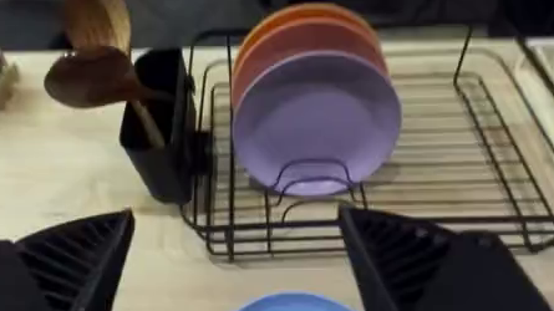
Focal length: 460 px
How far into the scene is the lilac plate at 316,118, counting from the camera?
0.493m
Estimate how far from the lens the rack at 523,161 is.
0.535m
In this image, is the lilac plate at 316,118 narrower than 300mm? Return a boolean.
true
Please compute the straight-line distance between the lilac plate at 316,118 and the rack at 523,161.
0.259m
